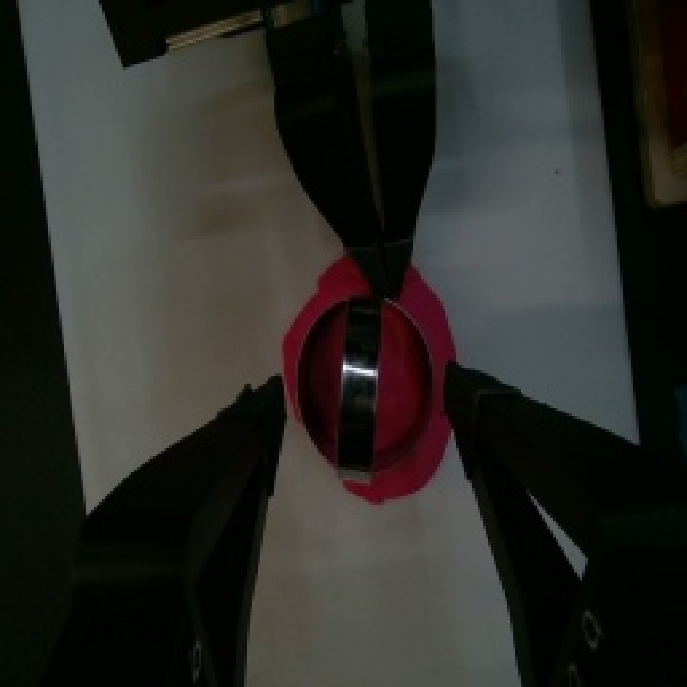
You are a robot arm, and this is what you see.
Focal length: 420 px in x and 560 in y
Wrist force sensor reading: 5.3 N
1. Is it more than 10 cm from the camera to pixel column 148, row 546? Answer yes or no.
no
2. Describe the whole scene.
In dim light, a shiny round cutter with a curved metal handle sits on a flattened piece of pinkish-red, dough-like material on a white board. Two black gripper fingers reach in from the bottom of the view, and another pair of black fingers comes down from the top to the cutter. The area beyond the board is dark, with part of a light brown-edged object at the upper right.
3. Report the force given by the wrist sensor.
The wrist force sensor reads 5.3 N.
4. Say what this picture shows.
A round metal cutter with a strap handle is pressed into flattened pinkish-red dough on a white surface, with black gripper fingers around it.
